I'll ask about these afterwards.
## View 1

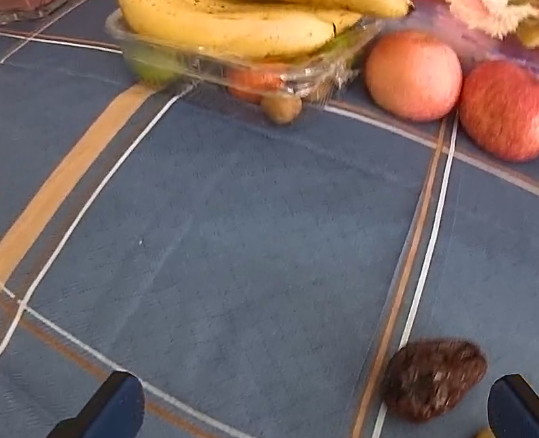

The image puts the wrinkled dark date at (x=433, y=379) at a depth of sixteen centimetres.
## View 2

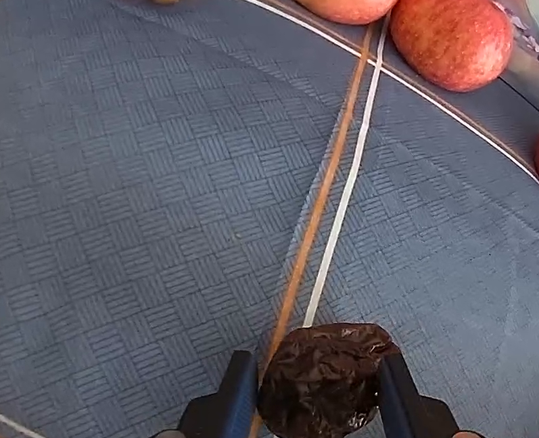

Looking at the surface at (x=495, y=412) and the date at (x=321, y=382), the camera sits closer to the date at (x=321, y=382).
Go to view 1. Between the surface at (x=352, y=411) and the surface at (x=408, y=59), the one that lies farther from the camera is the surface at (x=408, y=59).
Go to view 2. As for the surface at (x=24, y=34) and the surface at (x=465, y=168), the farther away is the surface at (x=465, y=168).
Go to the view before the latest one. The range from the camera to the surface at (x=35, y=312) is twenty centimetres.
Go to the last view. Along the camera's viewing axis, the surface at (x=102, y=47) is sixteen centimetres out.
